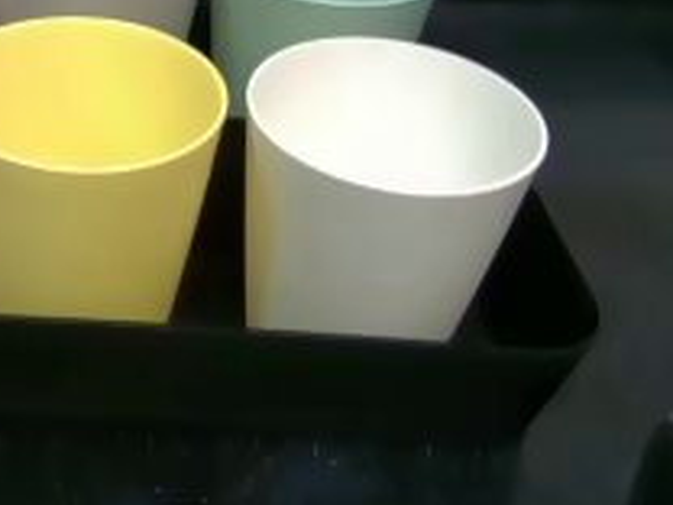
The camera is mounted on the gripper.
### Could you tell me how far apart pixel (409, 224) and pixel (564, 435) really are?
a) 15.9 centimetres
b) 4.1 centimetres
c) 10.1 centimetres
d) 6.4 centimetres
c)

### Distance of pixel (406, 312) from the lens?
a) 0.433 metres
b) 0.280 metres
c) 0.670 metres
b)

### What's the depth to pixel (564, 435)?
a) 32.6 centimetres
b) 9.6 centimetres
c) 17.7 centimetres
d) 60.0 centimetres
a)

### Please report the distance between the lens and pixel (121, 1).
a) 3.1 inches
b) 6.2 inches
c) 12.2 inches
c)

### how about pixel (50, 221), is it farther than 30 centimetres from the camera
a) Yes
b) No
b)

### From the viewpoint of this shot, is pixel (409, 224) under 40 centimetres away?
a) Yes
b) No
a)

